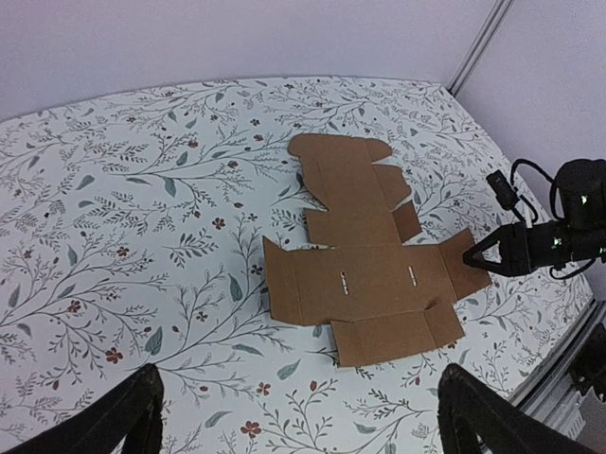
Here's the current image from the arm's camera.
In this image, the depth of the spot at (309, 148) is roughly 0.52 m.
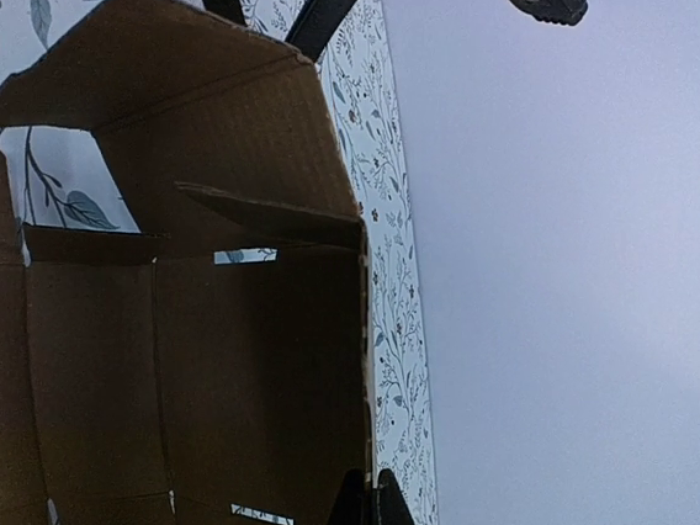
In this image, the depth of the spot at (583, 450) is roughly 0.52 m.
